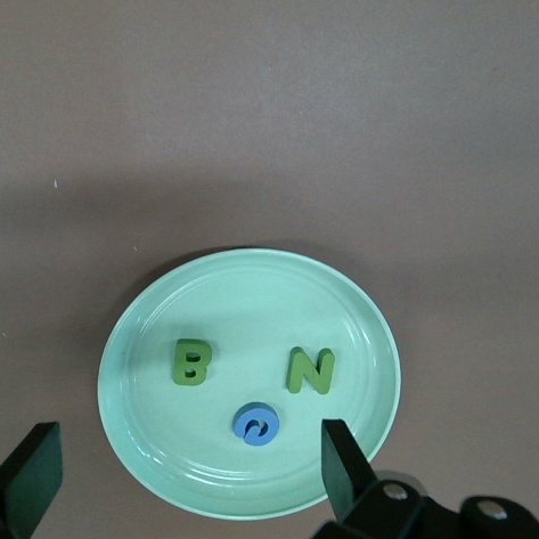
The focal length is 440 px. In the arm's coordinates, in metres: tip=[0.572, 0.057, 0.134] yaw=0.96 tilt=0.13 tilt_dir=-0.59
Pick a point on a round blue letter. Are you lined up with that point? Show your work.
Round blue letter: at (255, 425)
Going straight down, the gripper lands at: (201, 308)
Error right in the image ≈ 0.037 m
Error up in the image ≈ -0.086 m
Image right, in the arm's axes = (cos(yaw), sin(yaw)) = (cos(0.96), sin(0.96)) = (0.574, 0.819)
Image up, in the arm's axes = (-sin(yaw), cos(yaw)) = (-0.819, 0.574)
Move = error right * image right + error up * image up = 0.037 * (0.574, 0.819) + (-0.086) * (-0.819, 0.574) = (0.092, -0.019) m
Target = tip + move = (0.572, 0.057) + (0.092, -0.019) = (0.664, 0.038) m
Distance to move = sqrt(0.092^2 + (-0.019)^2) = 0.094 m
Lined up (within 0.02 m)? 0.094 >= 0.02, so no
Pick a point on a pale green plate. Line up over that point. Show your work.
Pale green plate: at (241, 294)
Going straight down, the gripper lands at: (201, 308)
Error right in the image ≈ 0.026 m
Error up in the image ≈ 0.008 m
Image right, in the arm's axes = (cos(yaw), sin(yaw)) = (cos(0.96), sin(0.96)) = (0.574, 0.819)
Image up, in the arm's axes = (-sin(yaw), cos(yaw)) = (-0.819, 0.574)
Move = error right * image right + error up * image up = 0.026 * (0.574, 0.819) + 0.008 * (-0.819, 0.574) = (0.008, 0.026) m
Target = tip + move = (0.572, 0.057) + (0.008, 0.026) = (0.580, 0.083) m
Distance to move = sqrt(0.008^2 + 0.026^2) = 0.027 m
Lined up already (within 0.02 m)? 0.027 >= 0.02, so no
